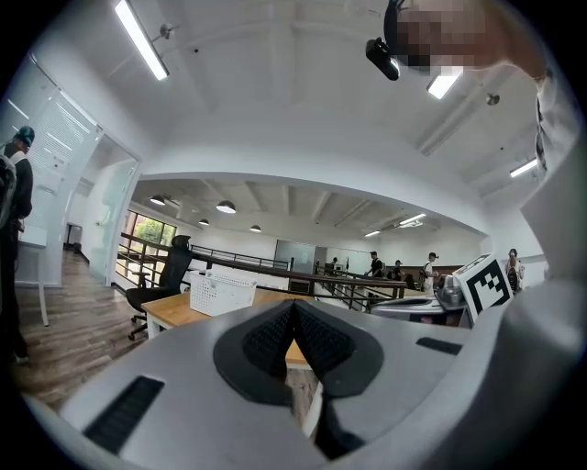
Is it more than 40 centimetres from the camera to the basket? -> yes
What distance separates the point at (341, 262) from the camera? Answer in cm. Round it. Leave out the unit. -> 637
